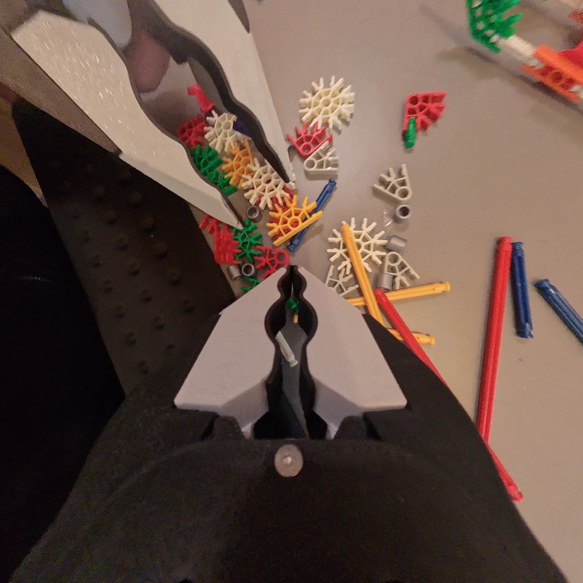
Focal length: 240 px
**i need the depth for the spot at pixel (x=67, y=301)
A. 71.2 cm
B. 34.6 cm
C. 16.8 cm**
C

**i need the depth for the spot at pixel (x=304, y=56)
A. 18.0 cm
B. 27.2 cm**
A

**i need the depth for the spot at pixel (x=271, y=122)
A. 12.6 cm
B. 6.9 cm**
A

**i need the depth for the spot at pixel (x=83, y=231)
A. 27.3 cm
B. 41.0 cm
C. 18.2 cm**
C

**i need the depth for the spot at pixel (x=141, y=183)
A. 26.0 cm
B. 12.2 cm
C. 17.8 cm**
C

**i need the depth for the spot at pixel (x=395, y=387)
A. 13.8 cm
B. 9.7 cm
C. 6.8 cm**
C

